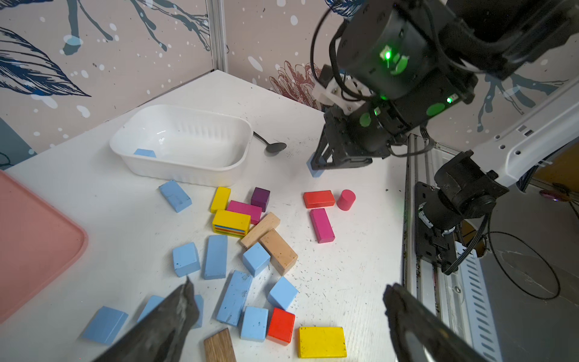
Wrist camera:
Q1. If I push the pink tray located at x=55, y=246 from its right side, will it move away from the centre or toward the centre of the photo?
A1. Away from the centre.

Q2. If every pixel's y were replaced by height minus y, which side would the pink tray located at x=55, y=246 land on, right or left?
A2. Left.

